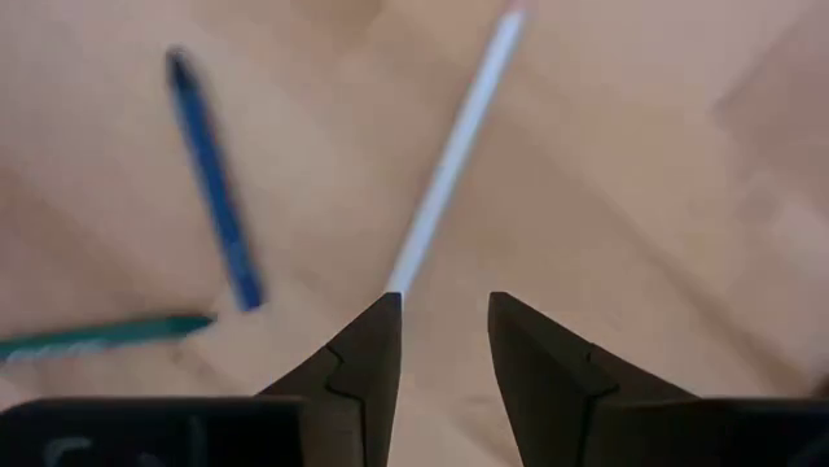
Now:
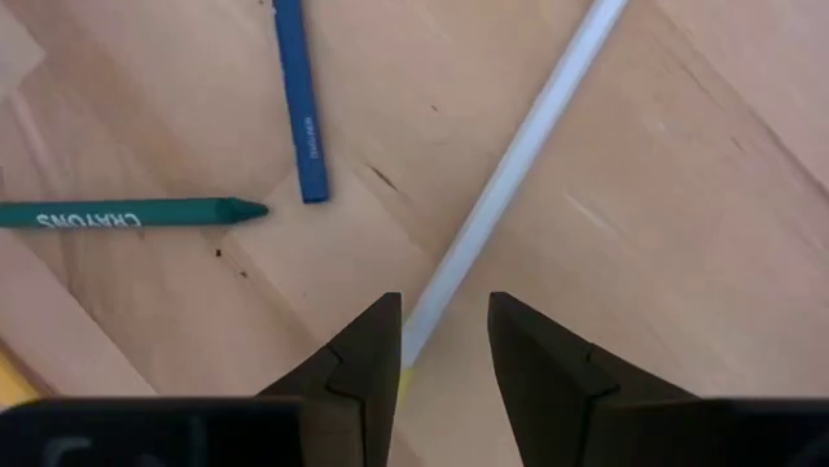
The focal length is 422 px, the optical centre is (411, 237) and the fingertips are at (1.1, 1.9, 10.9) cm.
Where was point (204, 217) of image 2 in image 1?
[159, 334]
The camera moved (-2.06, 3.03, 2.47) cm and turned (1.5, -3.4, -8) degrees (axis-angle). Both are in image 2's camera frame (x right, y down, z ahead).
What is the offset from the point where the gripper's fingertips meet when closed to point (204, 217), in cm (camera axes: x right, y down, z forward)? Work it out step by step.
In image 1: (159, 334)
Lens distortion: small
Without the rotation = (159, 334) rotated by (-1.5, 3.4, 8) degrees = (179, 309)
Shift in y = 309 − 217 = 92 px
Pixels from centre = 309 − 237 = 72 px
Depth = (focal length × move down − pixels from centre × move ahead) / shift = (422 × 3.03 − 72 × 2.47) / 92 = (1278.66 − 177.84) / 92 = 1100.82 / 92 = 12.0 cm
Right of the camera = (x − centre x) × depth / focal length = (204 − 411) × 12.0 / 422 = -5.9 cm
Down from the camera = (y − centre y) × depth / focal length = (217 − 237) × 12.0 / 422 = -0.6 cm
From the fingertips = (right, down, depth) − fingertips = (-5.9, -0.6, 12.0) − (1.1, 1.9, 10.9) = (-7.0, -2.5, 1.1) cm
Between the fingers? no
